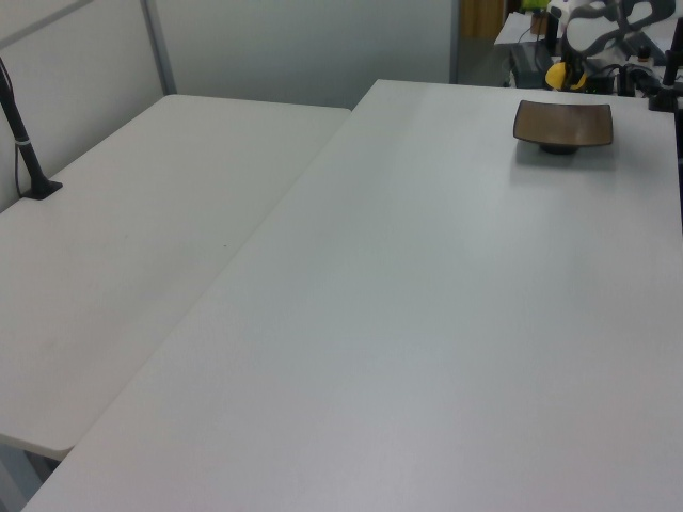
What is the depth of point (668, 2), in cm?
111.9
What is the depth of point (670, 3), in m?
1.119
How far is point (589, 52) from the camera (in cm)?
130.8
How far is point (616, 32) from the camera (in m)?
1.228
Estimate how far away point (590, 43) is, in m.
1.285
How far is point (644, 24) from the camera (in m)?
1.174
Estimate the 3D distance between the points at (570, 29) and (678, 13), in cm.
21.9
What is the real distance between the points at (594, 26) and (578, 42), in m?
0.049
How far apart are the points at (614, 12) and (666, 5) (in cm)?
10.5
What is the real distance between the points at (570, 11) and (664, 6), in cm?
31.0
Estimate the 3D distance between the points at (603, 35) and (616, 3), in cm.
6.7
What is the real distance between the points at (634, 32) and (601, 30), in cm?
10.8
